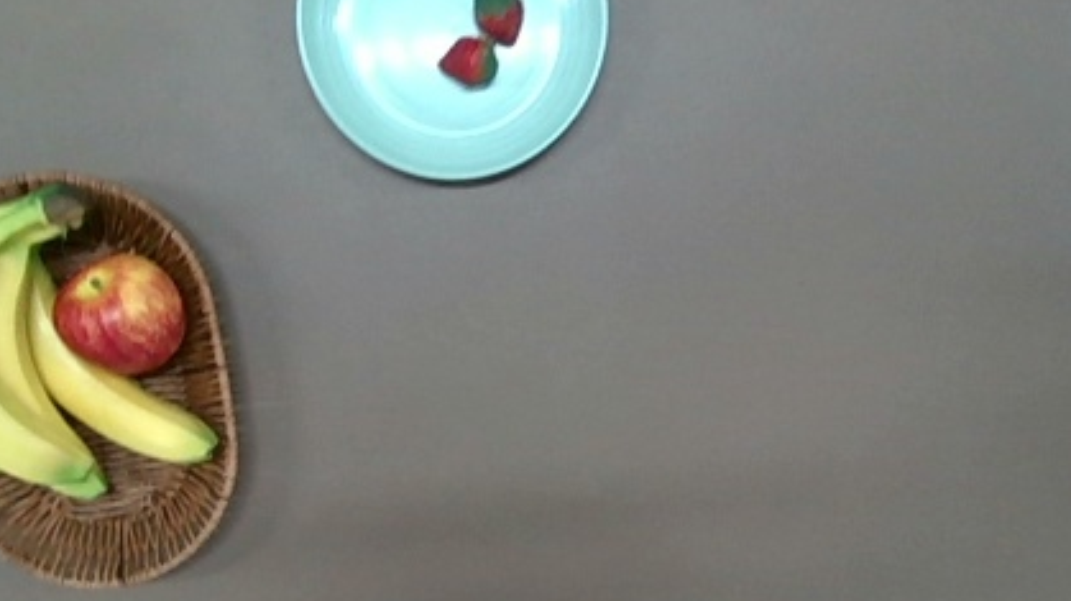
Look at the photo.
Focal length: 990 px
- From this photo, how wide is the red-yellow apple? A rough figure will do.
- Around 0.08 m, I'd say.
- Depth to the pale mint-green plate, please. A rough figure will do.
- 0.65 m or so.
